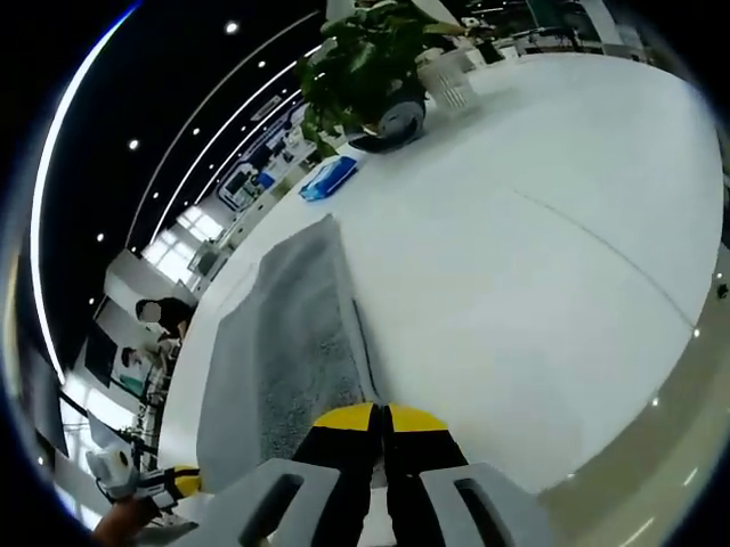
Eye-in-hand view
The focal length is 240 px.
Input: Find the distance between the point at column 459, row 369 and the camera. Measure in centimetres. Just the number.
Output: 11.8
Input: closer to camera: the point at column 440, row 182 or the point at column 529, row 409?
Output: point at column 529, row 409
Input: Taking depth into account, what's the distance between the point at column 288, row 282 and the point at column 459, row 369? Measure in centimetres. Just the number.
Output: 23.4
